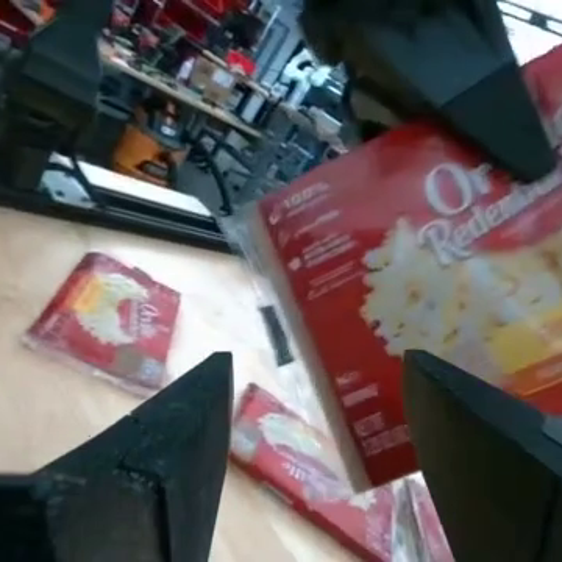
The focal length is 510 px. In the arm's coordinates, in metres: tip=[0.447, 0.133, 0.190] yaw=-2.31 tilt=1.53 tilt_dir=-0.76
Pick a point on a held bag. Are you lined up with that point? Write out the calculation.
Held bag: at (515, 267)
Spot straight below the gripper: below the image
Error right in the image ≈ 0.055 m
Error up in the image ≈ 0.052 m
Image right, in the arm's axes = (cos(yaw), sin(yaw)) = (cos(-2.31), sin(-2.31)) = (-0.674, -0.739)
Image up, in the arm's axes = (-sin(yaw), cos(yaw)) = (0.739, -0.674)
Move = error right × image right + error up × image up = 0.055 × (-0.674, -0.739) + 0.052 × (0.739, -0.674) = (0.001, -0.076) m
Target = tip + move = (0.447, 0.133) + (0.001, -0.076) = (0.448, 0.057) m
Length of the move = √(0.001² + (-0.076)²) = 0.076 m
Lined up (within 0.02 m)? 0.076 ≥ 0.02, so no
